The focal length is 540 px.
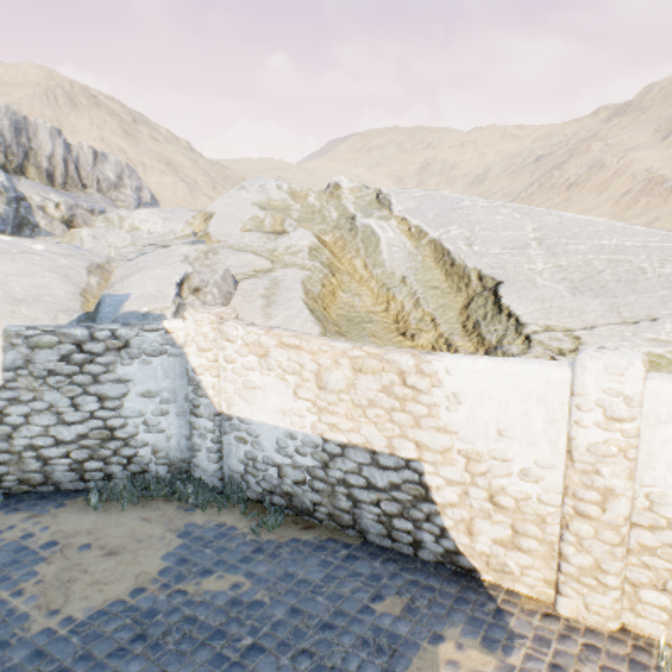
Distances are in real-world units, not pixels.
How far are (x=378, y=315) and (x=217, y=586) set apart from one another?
6839 millimetres

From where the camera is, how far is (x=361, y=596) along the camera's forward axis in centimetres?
697

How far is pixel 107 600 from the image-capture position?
7088 millimetres

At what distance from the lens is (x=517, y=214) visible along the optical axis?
513 inches

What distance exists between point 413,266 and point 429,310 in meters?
1.66

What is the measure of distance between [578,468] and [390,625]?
114 inches

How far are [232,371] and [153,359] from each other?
1534mm

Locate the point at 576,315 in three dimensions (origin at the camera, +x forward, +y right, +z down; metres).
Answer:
(9.15, 4.18, -0.36)

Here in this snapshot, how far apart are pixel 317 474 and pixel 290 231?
9463 millimetres

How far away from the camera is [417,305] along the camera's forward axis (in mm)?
11838

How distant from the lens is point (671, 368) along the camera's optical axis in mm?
7793

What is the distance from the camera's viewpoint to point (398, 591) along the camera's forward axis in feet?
23.1

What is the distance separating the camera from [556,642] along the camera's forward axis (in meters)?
6.08

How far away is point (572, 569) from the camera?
6.33 metres

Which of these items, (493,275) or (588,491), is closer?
(588,491)

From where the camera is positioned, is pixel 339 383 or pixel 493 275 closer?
pixel 339 383

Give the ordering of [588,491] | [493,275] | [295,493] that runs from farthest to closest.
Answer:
[493,275], [295,493], [588,491]

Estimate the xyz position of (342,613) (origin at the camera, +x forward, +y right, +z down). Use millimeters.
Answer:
(6679, 99, 3388)

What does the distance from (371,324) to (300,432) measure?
4.22 m

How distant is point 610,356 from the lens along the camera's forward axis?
19.0ft

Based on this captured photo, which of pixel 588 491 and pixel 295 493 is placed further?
pixel 295 493

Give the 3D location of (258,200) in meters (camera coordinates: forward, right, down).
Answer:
(19.75, -2.77, -4.92)

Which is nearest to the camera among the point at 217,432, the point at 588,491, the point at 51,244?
the point at 588,491
